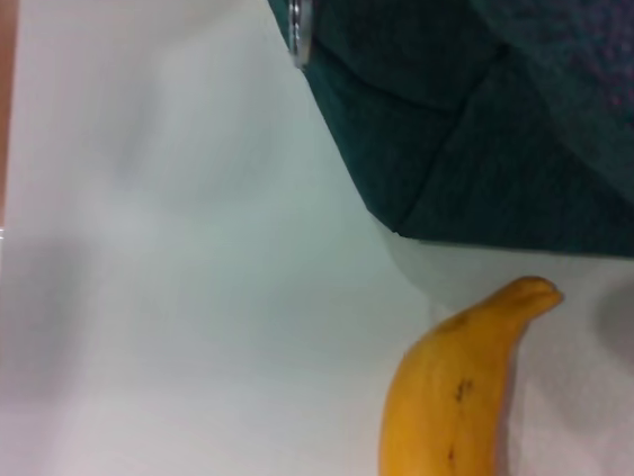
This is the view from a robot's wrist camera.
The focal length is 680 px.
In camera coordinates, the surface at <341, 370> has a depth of 28.6 centimeters.
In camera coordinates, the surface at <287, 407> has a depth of 28.7 centimeters.
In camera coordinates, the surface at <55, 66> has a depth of 35.2 centimeters.
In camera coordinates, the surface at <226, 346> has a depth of 29.9 centimeters.
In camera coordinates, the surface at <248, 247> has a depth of 30.8 centimeters.
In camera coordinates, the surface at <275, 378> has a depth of 29.1 centimeters.
